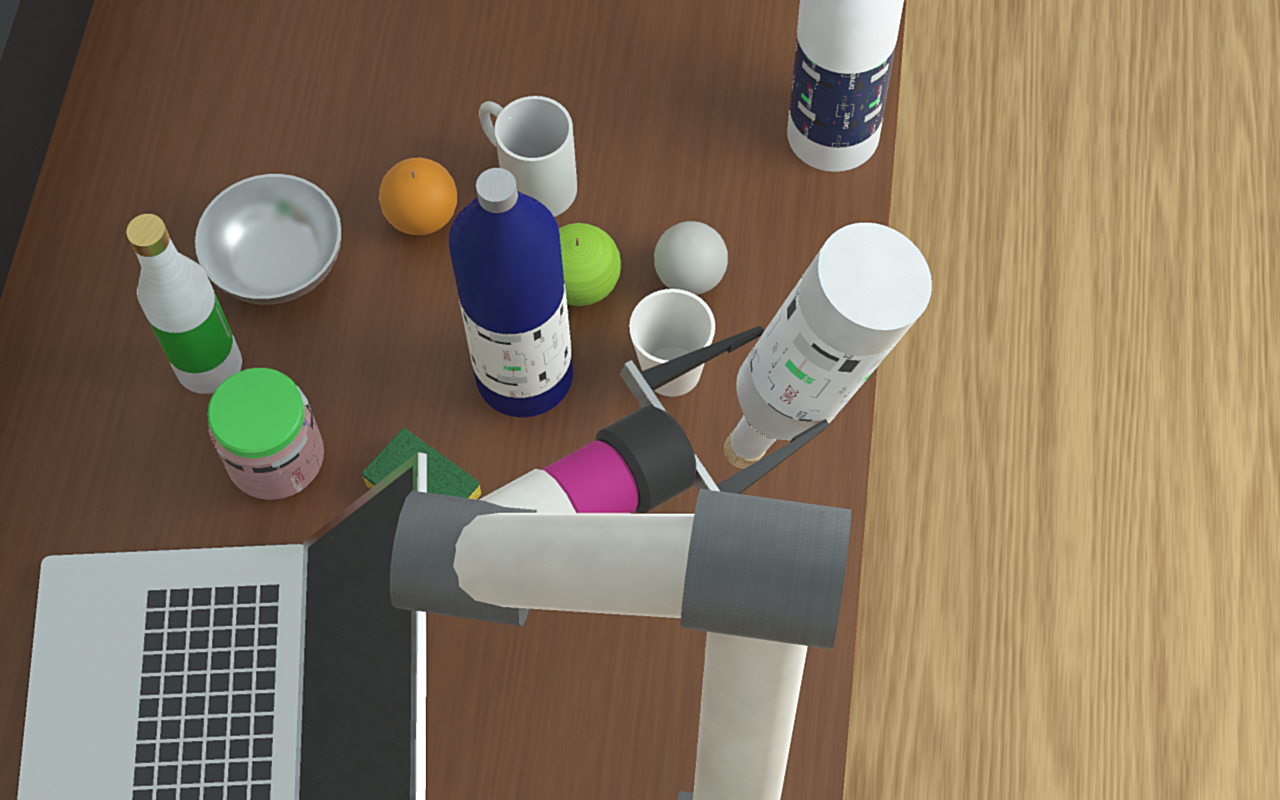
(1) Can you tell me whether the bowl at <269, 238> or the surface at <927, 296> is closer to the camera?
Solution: The surface at <927, 296>.
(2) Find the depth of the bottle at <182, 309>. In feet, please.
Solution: Around 5.2 ft.
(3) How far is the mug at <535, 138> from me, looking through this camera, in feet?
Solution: Around 5.8 ft.
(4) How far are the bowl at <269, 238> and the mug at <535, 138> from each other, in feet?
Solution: Around 0.9 ft.
